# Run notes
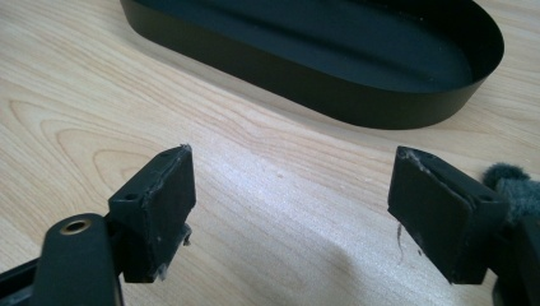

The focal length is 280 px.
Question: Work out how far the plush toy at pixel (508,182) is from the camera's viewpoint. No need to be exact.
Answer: The plush toy at pixel (508,182) sits about 13 cm away.

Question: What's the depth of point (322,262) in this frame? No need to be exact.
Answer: 12 cm or so.

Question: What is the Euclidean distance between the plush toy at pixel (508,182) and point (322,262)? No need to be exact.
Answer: Just about 10 cm.

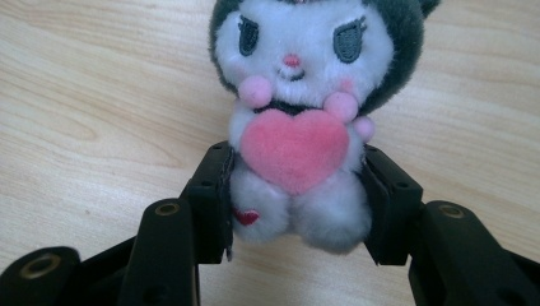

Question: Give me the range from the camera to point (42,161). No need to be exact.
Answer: Approximately 15 cm.

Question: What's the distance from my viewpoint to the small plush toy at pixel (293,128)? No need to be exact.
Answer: Its depth is about 7 cm.

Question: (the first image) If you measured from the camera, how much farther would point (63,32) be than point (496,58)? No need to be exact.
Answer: About 5 cm.

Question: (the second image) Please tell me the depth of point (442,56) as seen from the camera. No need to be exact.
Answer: Point (442,56) sits about 16 cm away.

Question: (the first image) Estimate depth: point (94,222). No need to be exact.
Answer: Depth: 6 cm.

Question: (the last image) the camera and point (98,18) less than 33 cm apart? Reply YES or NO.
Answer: YES

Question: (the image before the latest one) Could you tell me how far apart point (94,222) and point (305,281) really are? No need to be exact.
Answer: They're about 8 cm apart.

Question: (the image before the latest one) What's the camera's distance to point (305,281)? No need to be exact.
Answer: I'd estimate 11 cm.

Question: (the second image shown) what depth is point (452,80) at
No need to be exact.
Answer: 16 cm, roughly.

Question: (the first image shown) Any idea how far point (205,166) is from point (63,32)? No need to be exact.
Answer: Around 18 cm, point to point.

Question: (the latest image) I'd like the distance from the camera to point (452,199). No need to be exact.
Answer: The depth is 16 cm.

